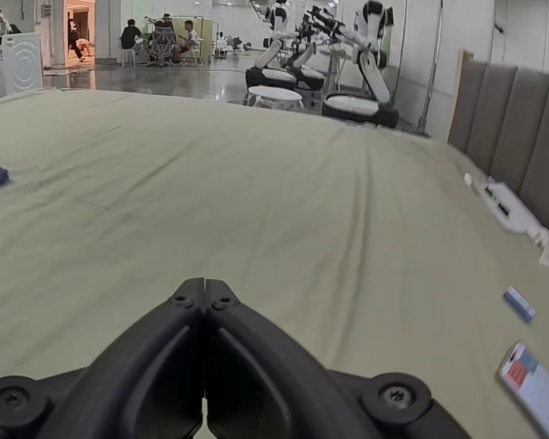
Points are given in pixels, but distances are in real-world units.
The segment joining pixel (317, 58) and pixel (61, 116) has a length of 523.0 cm.
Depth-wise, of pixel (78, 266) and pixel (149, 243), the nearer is pixel (78, 266).
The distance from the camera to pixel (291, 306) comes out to 28.7 cm.
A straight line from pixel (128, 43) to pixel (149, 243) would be 692.4 cm long.
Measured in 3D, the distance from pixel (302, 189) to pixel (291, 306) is 25.9 cm.
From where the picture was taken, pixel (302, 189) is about 50.1 cm away.
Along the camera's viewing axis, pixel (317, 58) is 480.0 cm out.
